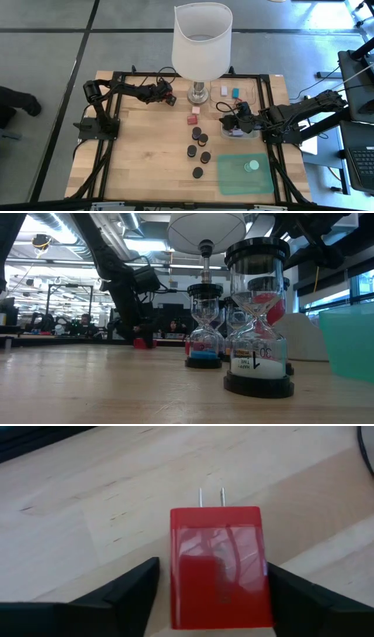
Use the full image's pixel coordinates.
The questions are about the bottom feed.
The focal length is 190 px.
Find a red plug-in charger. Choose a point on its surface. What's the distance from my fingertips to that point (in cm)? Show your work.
Where the fingertips would meet: at (206, 566), depth ~ 11.0 cm
Red plug-in charger: at (220, 567), depth ~ 8.0 cm
Ahead = object depth - fingertip depth = 8.0 - 11.0 = -3.0 cm
Right of the fingertips ~ 0.3 cm
Down from the fingertips ~ -0.5 cm
Distance = sqrt(ahead**2 + right**2 + down**2) = sqrt((-3.0)**2 + 0.3**2 + (-0.5)**2) = 3.1 cm
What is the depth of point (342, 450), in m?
0.130
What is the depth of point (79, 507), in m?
0.117
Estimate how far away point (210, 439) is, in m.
0.131
